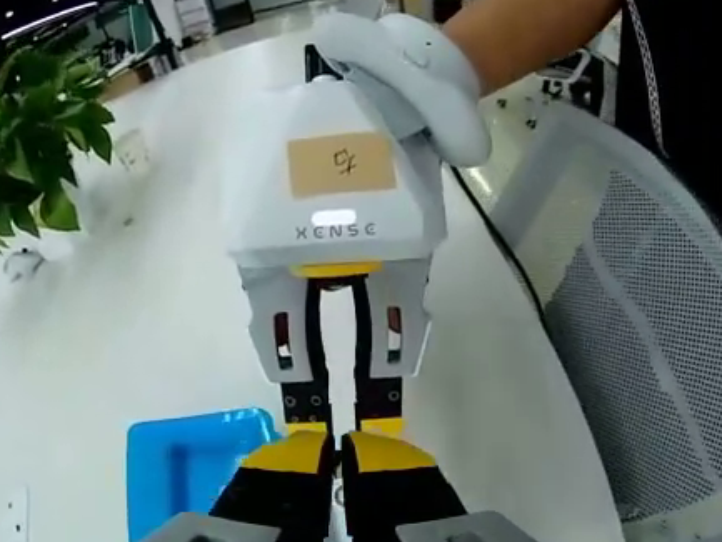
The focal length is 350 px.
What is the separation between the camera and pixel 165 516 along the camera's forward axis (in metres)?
0.195

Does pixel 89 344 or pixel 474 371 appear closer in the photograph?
pixel 474 371

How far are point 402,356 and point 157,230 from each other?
17.09 inches

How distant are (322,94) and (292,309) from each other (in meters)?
0.094

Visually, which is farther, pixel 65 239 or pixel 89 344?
pixel 65 239

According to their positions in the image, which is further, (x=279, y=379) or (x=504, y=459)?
(x=504, y=459)

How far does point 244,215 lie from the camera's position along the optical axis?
3.25 inches

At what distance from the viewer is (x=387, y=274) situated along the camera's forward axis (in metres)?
0.151

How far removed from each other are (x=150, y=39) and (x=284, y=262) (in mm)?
1707

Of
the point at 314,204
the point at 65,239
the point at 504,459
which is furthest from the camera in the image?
the point at 65,239

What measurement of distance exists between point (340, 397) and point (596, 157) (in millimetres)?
307

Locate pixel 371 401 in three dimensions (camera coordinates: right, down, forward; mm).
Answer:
(5, 61, 158)

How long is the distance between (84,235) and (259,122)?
595 mm

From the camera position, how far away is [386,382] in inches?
6.22

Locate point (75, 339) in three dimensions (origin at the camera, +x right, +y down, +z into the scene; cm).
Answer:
(-35.9, 8.7, 33.2)

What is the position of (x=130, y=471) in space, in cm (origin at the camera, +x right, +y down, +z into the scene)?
(-16.5, 14.7, 18.5)

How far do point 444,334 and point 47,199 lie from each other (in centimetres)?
51.6

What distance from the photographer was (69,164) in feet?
1.180

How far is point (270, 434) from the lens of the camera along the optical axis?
0.695 feet

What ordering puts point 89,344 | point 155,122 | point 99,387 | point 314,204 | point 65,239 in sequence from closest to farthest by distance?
point 314,204, point 99,387, point 89,344, point 65,239, point 155,122

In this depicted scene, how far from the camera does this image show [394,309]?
6.03 inches

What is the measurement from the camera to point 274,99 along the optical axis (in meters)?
0.088

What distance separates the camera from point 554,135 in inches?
10.98
